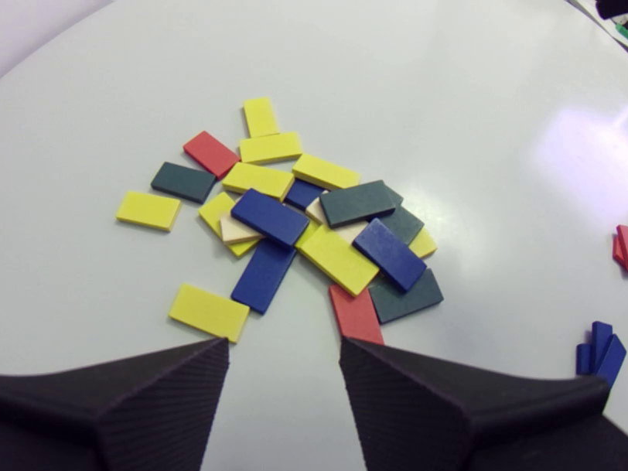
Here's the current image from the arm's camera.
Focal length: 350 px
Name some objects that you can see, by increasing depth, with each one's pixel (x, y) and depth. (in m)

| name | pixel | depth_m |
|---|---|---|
| red rectangular block | [356, 318] | 0.186 |
| yellow rectangular block | [219, 316] | 0.188 |
| dark green rectangular block | [390, 302] | 0.189 |
| blue rectangular block | [377, 242] | 0.193 |
| yellow rectangular block | [325, 248] | 0.196 |
| blue rectangular block | [261, 278] | 0.196 |
| blue rectangular block | [278, 222] | 0.199 |
| yellow rectangular block | [423, 245] | 0.202 |
| yellow rectangular block | [274, 182] | 0.215 |
| yellow rectangular block | [211, 212] | 0.215 |
| yellow rectangular block | [158, 212] | 0.216 |
| blue rectangular block | [302, 193] | 0.217 |
| yellow rectangular block | [321, 172] | 0.218 |
| red rectangular block | [215, 157] | 0.233 |
| yellow rectangular block | [284, 146] | 0.234 |
| yellow rectangular block | [261, 121] | 0.245 |

